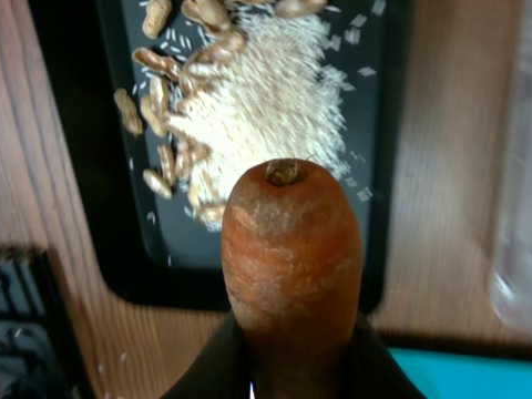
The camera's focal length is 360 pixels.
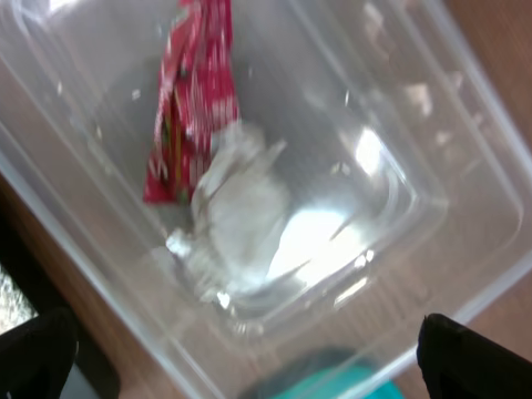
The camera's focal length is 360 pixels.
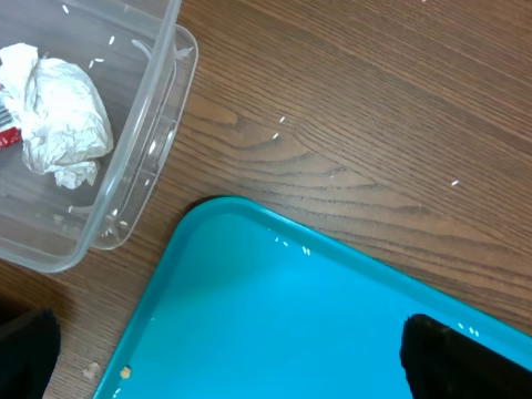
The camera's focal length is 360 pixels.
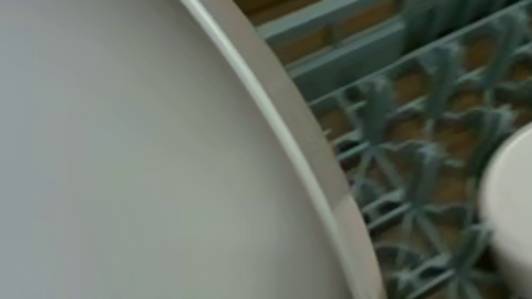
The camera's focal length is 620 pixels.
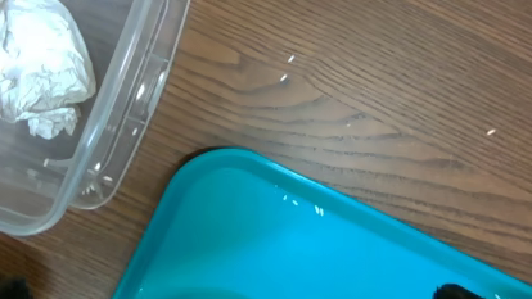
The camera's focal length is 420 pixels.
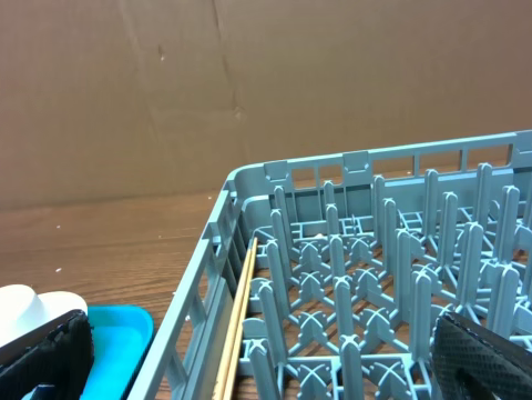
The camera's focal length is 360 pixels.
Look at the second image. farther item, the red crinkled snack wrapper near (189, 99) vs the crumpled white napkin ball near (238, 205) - The crumpled white napkin ball.
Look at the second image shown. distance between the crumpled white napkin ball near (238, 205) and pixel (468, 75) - 19.6cm.
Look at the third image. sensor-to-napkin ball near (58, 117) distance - 23.9cm.
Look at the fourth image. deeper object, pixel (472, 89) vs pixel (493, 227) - Pixel (472, 89).
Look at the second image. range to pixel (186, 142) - 22.6cm.
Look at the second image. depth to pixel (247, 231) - 25.9cm.
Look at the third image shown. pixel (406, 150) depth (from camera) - 32.5cm.
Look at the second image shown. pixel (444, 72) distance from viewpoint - 26.8cm.
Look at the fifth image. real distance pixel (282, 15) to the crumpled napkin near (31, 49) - 17.1cm.
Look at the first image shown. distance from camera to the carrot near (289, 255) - 6.6cm.
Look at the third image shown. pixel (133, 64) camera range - 28.1cm.
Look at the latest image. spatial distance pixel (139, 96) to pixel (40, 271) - 31.1cm.
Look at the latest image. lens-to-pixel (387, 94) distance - 55.3cm.
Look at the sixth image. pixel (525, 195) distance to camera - 40.3cm.
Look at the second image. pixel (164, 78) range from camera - 21.0cm.
